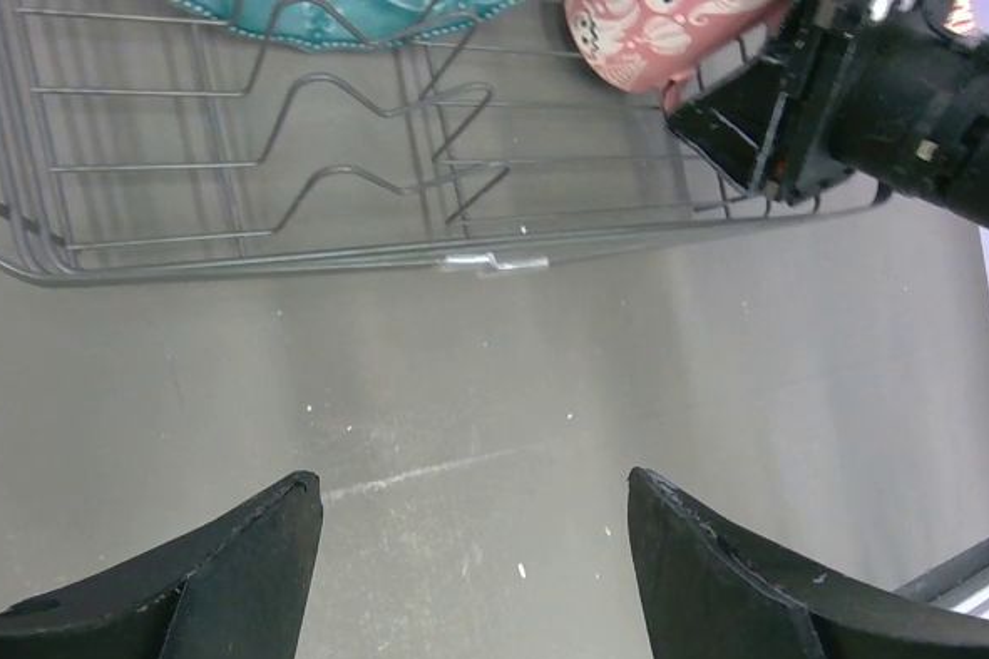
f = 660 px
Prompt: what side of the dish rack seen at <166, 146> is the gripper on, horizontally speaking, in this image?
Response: right

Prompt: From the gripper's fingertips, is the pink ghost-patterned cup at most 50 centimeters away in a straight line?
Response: yes

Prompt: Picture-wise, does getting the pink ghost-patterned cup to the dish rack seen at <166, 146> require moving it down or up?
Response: down

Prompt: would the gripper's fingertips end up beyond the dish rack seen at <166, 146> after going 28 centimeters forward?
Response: yes

